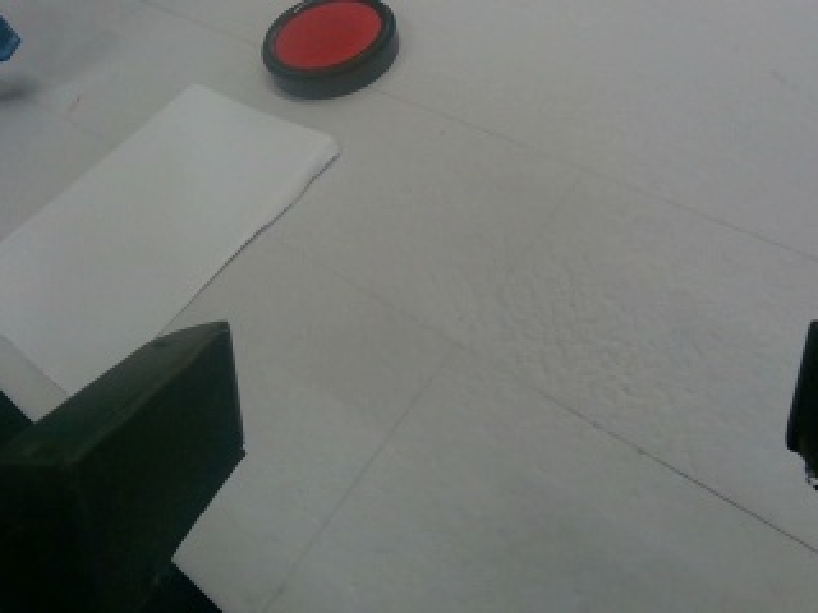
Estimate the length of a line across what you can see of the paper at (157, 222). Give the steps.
True size ≈ 14.6 cm
Endpoints: (13, 340), (283, 121)
Size in the image = √((283 − 13)² + (340 − 121)²) = 348 px
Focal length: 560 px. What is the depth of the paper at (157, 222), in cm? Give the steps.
Distance from the camera = focal length × true size ÷ size in the image = 560 × 14.6 ÷ 348 = 23.5 cm
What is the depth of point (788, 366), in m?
0.174
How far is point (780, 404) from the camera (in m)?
0.169
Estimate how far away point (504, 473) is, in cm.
17.0
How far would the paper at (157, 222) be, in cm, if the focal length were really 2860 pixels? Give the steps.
Distance from the camera = focal length × true size ÷ size in the image = 2860 × 14.6 ÷ 348 = 120.0 cm
